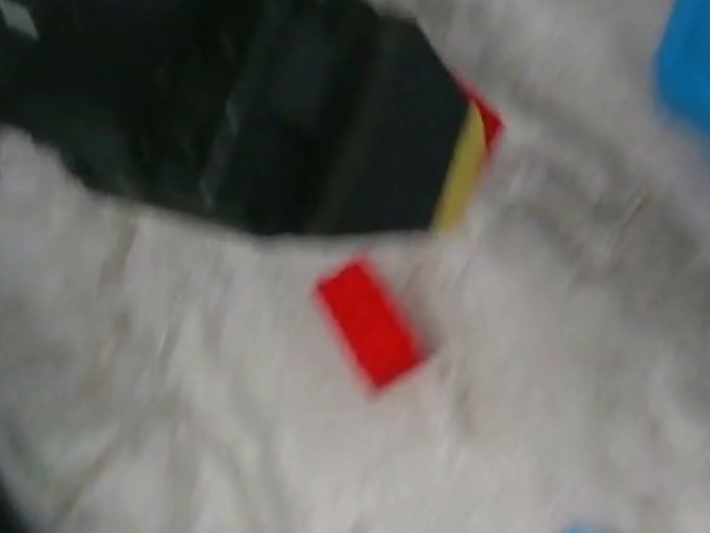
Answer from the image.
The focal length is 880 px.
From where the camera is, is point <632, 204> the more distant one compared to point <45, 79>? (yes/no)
yes
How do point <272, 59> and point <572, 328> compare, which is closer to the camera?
point <272, 59>
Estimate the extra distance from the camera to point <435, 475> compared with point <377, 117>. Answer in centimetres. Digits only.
18.2
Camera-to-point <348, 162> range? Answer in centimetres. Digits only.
20.1
